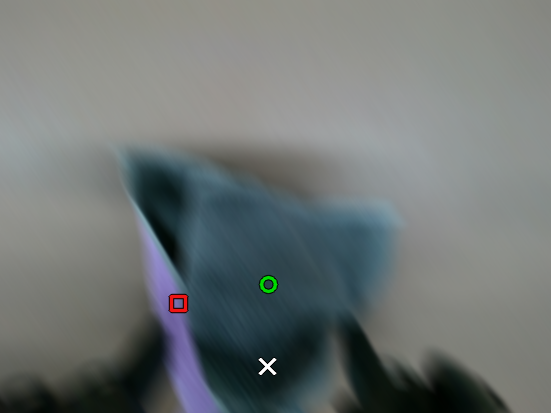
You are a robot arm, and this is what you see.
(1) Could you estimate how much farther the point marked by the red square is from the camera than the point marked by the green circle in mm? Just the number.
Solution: 30
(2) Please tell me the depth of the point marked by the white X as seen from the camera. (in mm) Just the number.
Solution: 130
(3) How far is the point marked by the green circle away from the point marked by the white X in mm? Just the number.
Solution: 31
